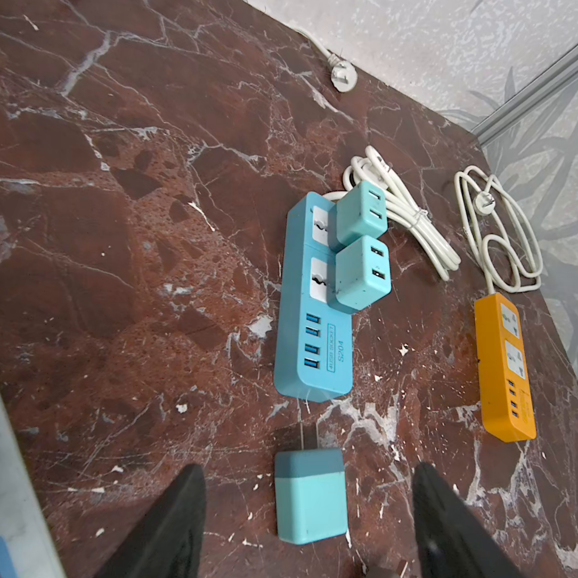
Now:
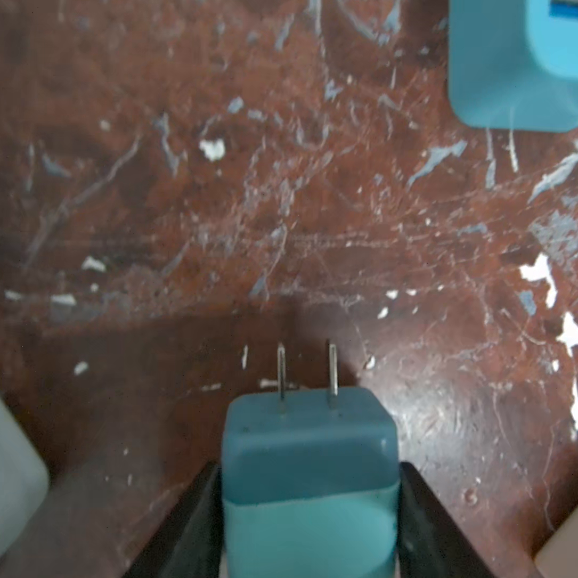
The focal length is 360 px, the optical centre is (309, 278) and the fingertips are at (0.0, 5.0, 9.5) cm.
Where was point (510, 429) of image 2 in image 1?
[318, 551]
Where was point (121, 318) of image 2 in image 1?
[126, 499]
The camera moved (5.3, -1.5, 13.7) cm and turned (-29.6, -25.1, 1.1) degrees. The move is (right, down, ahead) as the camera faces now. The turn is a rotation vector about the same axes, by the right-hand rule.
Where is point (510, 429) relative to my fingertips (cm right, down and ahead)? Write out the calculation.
Match in image 1: (318, 551)
Lens distortion: small, but non-square pixels can throw off triangulation
Depth ≈ 12.0 cm
Right of the camera ≈ 6.7 cm
Down from the camera ≈ 4.7 cm
Offset = (right, down, depth) - fingertips = (6.7, 4.7, 12.0) - (0.0, 5.0, 9.5) = (6.7, -0.3, 2.5) cm
Between the fingers? no
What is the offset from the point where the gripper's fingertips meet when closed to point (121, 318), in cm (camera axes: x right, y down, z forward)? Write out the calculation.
Match in image 1: (126, 499)
Lens distortion: small
Without the rotation = (126, 499) rotated by (29.6, 25.1, -1.1) degrees = (314, 280)
Parallax in x = 314 - 121 = 193 px
Pixels from centre = 314 - 309 = 5 px
Depth = (focal length · move right - pixels from centre · move ahead) / parallax = (360 · 5.3 - 5 · 13.7) / 193 = (1908 - 68.5) / 193 = 1839.5 / 193 = 9.5 cm
Right of the camera = (x - centre x) · depth / focal length = (121 - 309) · 9.5 / 360 = -5.0 cm
Down from the camera = (y - centre y) · depth / focal length = (318 - 278) · 9.5 / 360 = 1.1 cm
Offset = (right, down, depth) - fingertips = (-5.0, 1.1, 9.5) - (0.0, 5.0, 9.5) = (-5.0, -3.9, 0.0) cm
Between the fingers? no
